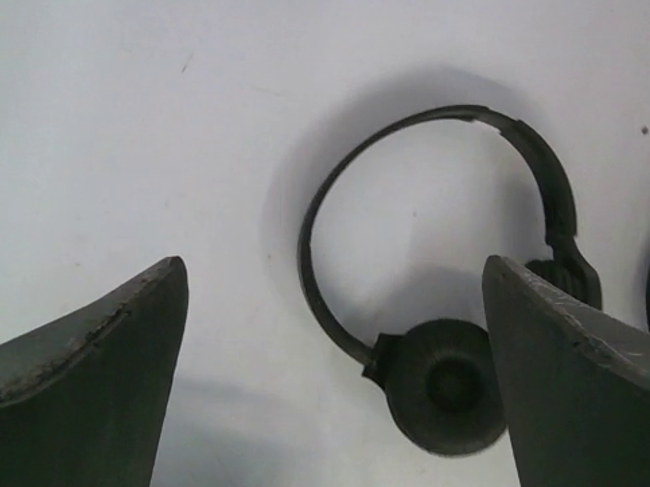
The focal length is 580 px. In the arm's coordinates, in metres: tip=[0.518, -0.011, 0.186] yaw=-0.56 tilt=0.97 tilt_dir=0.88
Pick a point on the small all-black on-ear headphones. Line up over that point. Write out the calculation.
Small all-black on-ear headphones: at (431, 363)
Where the gripper would land: (281, 256)
Offset right in the image ≈ 0.074 m
Offset up in the image ≈ -0.054 m
Image right, in the arm's axes = (cos(yaw), sin(yaw)) = (cos(-0.56), sin(-0.56)) = (0.847, -0.531)
Image up, in the arm's axes = (-sin(yaw), cos(yaw)) = (0.531, 0.847)
Move = offset right × image right + offset up × image up = 0.074 × (0.847, -0.531) + (-0.054) × (0.531, 0.847) = (0.034, -0.085) m
Target = tip + move = (0.518, -0.011) + (0.034, -0.085) = (0.552, -0.096) m
Length of the move = √(0.034² + (-0.085)²) = 0.092 m
Lined up already (within 0.02 m)? 0.092 ≥ 0.02, so no
